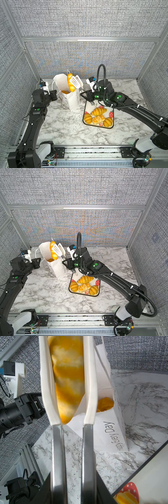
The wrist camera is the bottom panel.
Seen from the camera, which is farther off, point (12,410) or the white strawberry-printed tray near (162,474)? the white strawberry-printed tray near (162,474)
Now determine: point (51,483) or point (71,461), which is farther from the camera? point (71,461)
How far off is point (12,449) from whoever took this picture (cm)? 58.5 cm
